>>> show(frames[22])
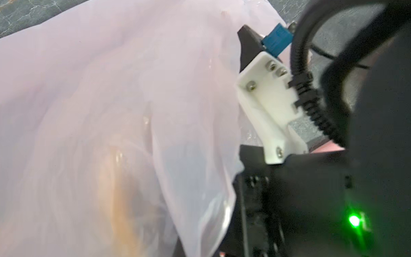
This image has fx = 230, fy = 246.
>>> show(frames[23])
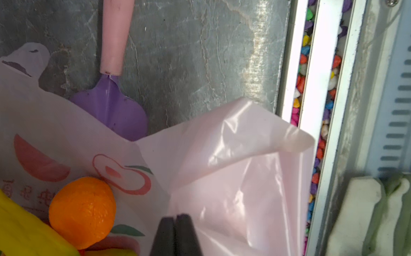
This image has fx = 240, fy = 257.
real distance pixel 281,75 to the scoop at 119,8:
15 centimeters
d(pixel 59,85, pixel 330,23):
25 centimeters
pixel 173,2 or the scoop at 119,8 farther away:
pixel 173,2
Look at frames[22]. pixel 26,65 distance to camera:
27 centimeters
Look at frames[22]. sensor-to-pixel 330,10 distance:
8 centimeters
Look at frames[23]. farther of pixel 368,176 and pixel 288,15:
pixel 368,176
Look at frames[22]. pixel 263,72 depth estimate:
14 centimeters
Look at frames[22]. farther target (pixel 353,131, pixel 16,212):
pixel 16,212
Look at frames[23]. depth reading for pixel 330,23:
21 centimeters
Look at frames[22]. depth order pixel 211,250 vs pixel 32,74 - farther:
pixel 32,74
